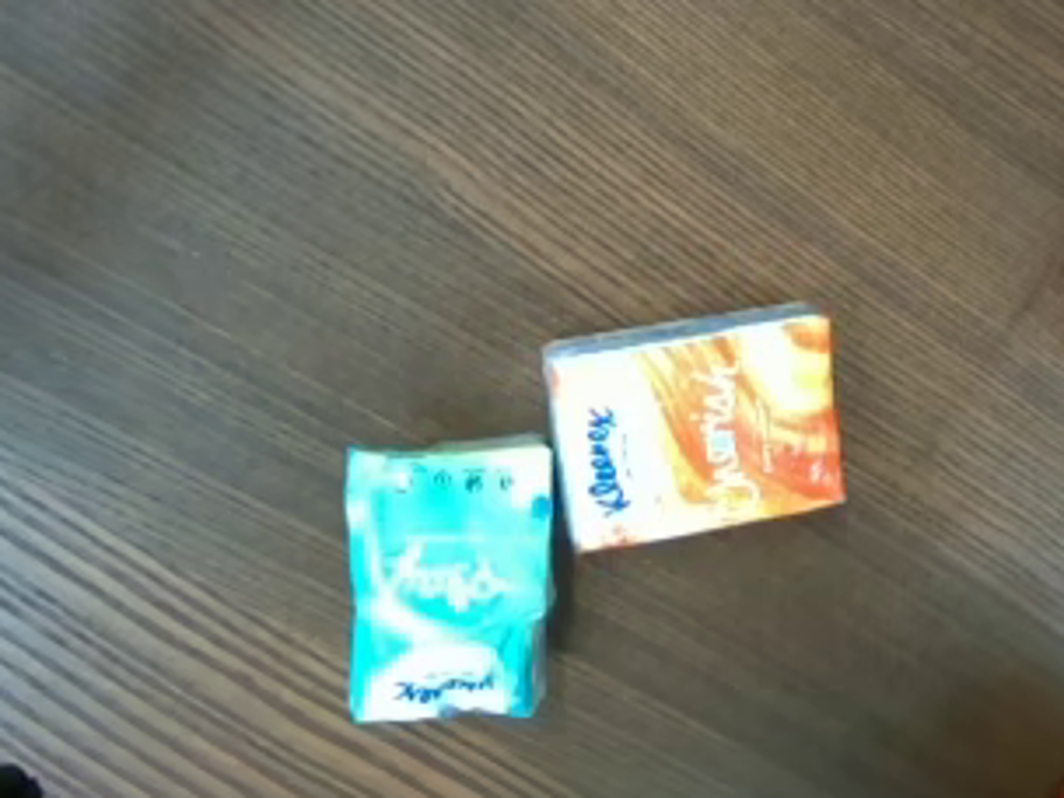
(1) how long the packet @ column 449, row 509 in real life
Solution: 0.067 m
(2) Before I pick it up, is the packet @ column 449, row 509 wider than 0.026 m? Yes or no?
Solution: Yes
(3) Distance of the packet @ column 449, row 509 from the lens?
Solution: 0.275 m
